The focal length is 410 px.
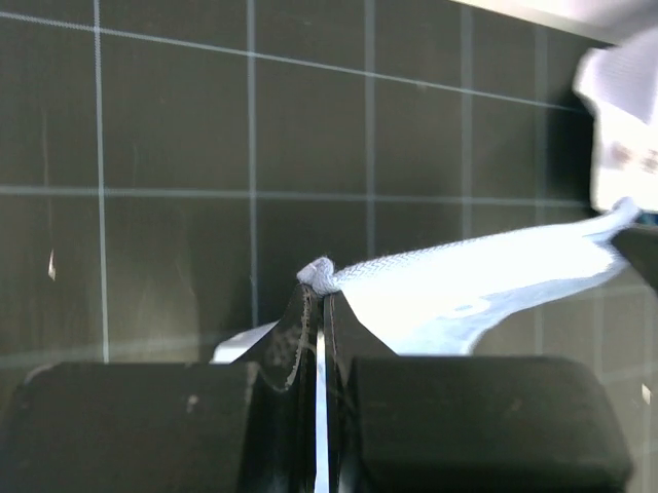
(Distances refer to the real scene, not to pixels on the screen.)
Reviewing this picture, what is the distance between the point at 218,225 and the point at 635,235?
26.8cm

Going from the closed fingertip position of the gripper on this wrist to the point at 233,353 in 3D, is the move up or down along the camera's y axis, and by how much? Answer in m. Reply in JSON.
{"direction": "down", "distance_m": 0.061}

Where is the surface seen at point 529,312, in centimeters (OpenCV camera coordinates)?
(21.9, 7.0, 44.0)

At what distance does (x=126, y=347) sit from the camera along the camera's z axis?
280 mm

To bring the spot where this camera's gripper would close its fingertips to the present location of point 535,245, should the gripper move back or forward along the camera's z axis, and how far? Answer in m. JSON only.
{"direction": "forward", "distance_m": 0.050}

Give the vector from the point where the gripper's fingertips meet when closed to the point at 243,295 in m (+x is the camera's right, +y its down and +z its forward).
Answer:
(-0.064, 0.018, 0.163)

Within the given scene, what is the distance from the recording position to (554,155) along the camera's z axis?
0.449m

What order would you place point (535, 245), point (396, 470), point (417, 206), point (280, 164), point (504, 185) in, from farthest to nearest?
point (504, 185)
point (417, 206)
point (280, 164)
point (535, 245)
point (396, 470)

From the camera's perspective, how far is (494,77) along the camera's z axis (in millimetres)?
410

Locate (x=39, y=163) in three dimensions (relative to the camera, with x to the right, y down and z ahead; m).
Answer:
(-0.187, -0.055, 0.258)

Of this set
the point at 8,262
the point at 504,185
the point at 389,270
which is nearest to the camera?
the point at 389,270

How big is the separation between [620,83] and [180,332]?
48.8 cm

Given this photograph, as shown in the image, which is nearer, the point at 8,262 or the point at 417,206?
the point at 8,262

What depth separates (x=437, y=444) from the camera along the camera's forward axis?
30 mm

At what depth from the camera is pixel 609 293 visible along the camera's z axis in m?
0.494

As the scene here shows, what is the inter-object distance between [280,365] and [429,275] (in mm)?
102

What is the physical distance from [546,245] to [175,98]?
0.856ft

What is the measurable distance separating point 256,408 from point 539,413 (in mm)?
26

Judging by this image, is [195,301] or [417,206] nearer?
[195,301]

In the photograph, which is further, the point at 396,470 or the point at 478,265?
the point at 478,265

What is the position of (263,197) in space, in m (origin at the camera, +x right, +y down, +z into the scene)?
(-0.052, -0.040, 0.317)

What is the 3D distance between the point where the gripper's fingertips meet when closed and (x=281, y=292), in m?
0.180

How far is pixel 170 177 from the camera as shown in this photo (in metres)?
0.289

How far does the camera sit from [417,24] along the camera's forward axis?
372 mm

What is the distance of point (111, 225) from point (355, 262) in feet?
0.623

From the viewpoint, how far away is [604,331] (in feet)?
1.612

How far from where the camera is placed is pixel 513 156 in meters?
0.424
